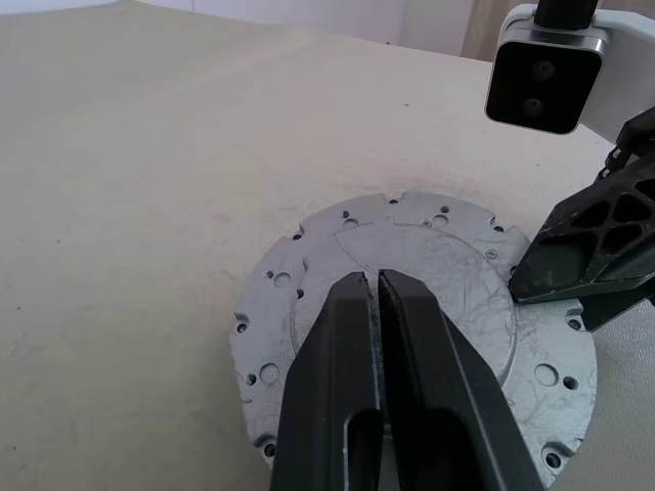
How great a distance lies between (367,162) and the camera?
256mm

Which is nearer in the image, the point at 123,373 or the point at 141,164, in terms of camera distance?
the point at 123,373

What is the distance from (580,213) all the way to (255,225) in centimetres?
13.7

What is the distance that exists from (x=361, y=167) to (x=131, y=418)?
183 mm

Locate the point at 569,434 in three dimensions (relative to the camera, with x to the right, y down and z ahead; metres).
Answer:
(0.051, 0.039, 0.084)

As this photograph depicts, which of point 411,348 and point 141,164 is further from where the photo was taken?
point 141,164

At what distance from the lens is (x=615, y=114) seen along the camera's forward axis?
142 millimetres

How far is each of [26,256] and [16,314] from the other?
0.036m

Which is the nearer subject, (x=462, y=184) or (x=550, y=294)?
(x=550, y=294)

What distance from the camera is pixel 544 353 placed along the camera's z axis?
9.6 centimetres

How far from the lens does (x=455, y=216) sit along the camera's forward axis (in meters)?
0.127

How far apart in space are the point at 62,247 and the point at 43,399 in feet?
0.254

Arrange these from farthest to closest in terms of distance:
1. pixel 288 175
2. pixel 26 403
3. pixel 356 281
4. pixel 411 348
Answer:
pixel 288 175 → pixel 26 403 → pixel 356 281 → pixel 411 348

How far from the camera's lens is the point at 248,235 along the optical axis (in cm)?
19.1

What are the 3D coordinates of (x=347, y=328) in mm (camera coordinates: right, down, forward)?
(4, 14, 71)

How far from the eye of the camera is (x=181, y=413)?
0.122 meters

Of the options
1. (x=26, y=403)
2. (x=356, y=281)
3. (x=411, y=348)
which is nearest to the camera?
(x=411, y=348)

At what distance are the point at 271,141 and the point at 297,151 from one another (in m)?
0.022

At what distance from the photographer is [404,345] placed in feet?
0.219

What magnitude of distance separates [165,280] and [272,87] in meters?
0.244

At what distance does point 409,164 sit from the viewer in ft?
0.843

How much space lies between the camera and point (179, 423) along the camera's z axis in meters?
0.120

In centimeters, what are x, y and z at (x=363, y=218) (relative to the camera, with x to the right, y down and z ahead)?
(1.2, -1.0, 13.0)
